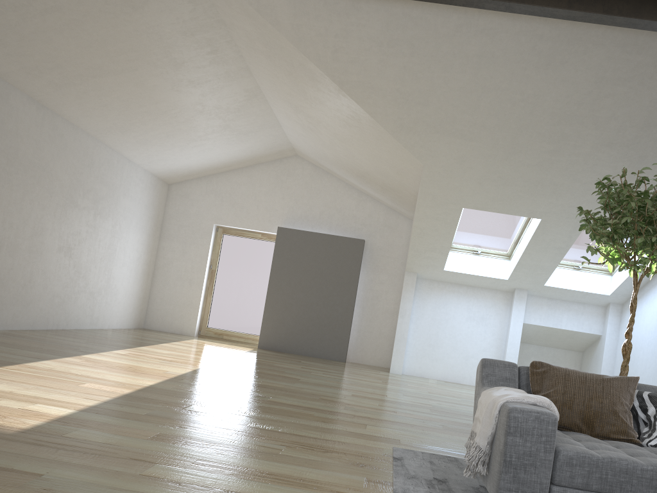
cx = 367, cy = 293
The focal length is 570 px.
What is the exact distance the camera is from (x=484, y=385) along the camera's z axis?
301cm

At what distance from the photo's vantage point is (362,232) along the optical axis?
1064 cm

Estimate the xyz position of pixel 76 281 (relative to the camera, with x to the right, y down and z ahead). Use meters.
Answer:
(-4.21, -0.18, 8.22)

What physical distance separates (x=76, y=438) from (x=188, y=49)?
5052 mm

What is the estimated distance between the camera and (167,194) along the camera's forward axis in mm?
10825

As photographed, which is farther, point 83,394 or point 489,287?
point 489,287

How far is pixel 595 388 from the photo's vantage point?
284 centimetres

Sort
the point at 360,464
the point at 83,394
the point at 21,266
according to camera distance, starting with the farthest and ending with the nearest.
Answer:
the point at 21,266, the point at 83,394, the point at 360,464

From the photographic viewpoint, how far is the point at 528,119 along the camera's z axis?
5.97 m

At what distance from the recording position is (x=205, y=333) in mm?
10848

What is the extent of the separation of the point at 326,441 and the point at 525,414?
1650 millimetres

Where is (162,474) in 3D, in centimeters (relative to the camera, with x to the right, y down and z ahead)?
(-88, 78, 245)

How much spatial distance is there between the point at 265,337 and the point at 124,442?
24.5ft

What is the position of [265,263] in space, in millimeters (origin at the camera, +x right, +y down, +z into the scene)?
(-1965, -579, 10903)

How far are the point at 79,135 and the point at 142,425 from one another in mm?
5972

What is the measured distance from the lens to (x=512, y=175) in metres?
6.84

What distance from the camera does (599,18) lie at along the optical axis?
15.0ft

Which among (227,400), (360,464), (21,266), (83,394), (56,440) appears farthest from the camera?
(21,266)

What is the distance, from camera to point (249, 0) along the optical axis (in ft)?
17.0

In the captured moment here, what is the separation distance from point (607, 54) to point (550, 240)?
324 cm

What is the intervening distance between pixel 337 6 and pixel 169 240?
685 centimetres

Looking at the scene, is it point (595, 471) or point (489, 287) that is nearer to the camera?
point (595, 471)

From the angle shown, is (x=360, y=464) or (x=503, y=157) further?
(x=503, y=157)
